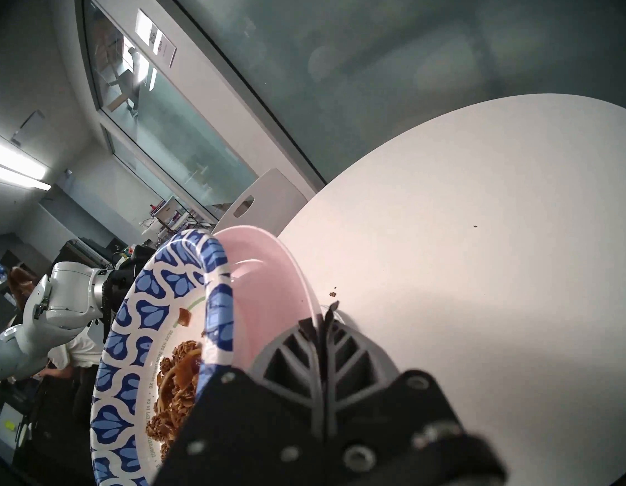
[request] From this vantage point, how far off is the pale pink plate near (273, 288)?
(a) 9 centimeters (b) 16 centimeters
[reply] b
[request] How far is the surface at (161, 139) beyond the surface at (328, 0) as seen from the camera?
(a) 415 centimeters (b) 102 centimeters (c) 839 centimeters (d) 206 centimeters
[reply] d
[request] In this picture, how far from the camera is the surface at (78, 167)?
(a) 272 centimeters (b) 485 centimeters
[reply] b
